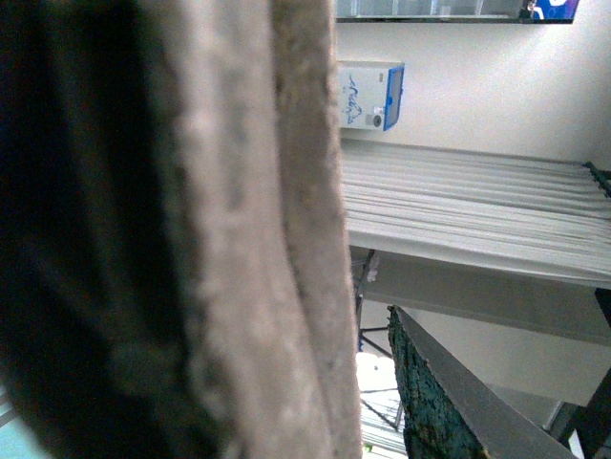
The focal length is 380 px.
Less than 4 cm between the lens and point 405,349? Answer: no
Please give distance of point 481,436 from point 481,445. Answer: about 0.2 cm
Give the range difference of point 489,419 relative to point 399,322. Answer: about -2.8 cm
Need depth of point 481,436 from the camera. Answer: about 6.1 cm
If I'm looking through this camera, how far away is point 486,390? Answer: about 7.0 cm
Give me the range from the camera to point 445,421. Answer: about 6.9 cm
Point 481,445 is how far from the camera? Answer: about 5.9 cm
